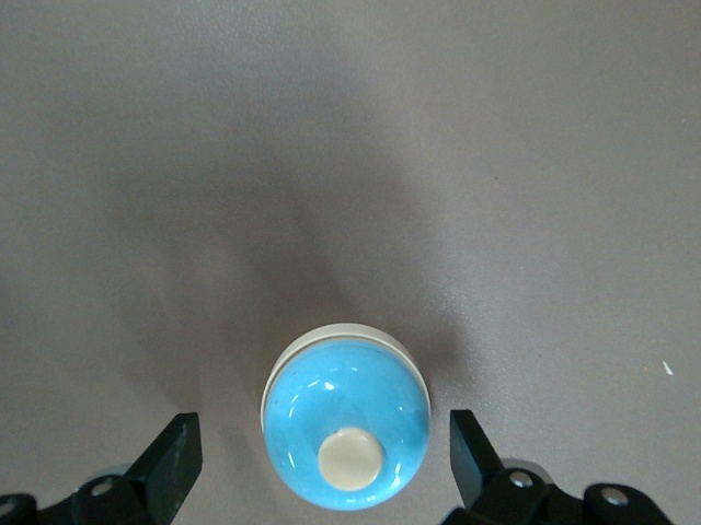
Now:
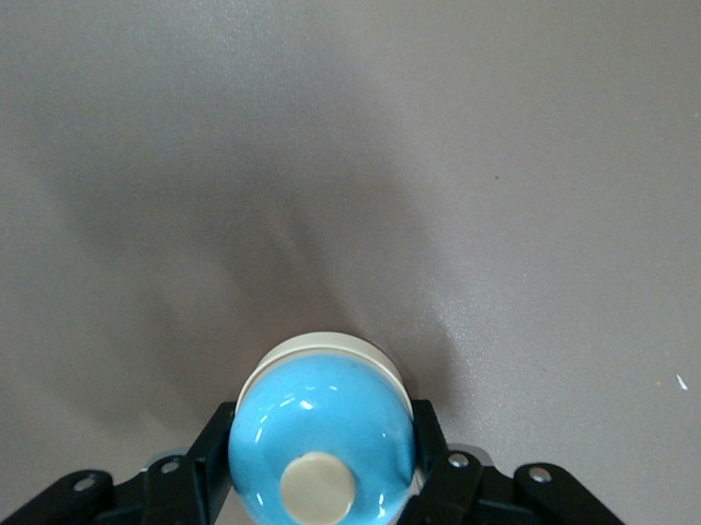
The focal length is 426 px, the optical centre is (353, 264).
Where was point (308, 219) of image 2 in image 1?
[323, 216]
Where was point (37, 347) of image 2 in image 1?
[80, 330]
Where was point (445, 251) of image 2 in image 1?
[448, 245]
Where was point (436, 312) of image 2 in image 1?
[440, 301]
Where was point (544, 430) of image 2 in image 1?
[539, 411]
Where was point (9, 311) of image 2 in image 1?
[55, 298]
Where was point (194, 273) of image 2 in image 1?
[220, 265]
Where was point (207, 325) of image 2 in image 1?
[231, 312]
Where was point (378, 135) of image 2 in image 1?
[387, 139]
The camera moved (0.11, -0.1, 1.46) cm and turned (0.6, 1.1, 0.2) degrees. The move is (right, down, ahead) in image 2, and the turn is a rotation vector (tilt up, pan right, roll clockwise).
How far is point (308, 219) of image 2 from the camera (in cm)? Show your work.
Match in image 1: (323, 216)
Lens distortion: small
Corrected for the turn = (323, 216) rotated by (-0.6, -1.1, -0.2) degrees = (315, 221)
Shift in x = 315 - 308 = 7 px, too small to triangulate
Depth: about 14.9 cm
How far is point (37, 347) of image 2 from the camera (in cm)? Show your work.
Match in image 1: (80, 330)
Lens distortion: small
Corrected for the turn = (80, 330) rotated by (-0.6, -1.1, -0.2) degrees = (68, 336)
Shift in x = 68 - 37 = 31 px
Pixels from centre = 68 - 353 = -285 px
Depth = (focal length * move right - pixels from centre * move ahead) / shift = (426 * 0.11 - (-285) * 1.46) / 31 = (46.86 - (-416.1)) / 31 = 462.96 / 31 = 14.9 cm
